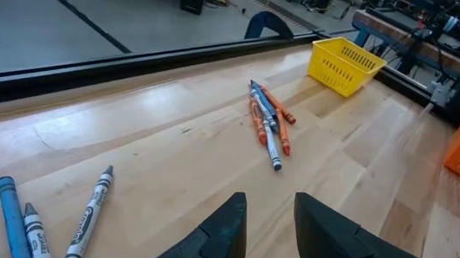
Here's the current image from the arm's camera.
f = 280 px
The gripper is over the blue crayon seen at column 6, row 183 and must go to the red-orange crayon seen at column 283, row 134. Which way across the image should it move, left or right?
Right.
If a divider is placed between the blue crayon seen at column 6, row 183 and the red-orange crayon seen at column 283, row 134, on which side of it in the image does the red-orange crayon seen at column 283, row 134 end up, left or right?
Right.
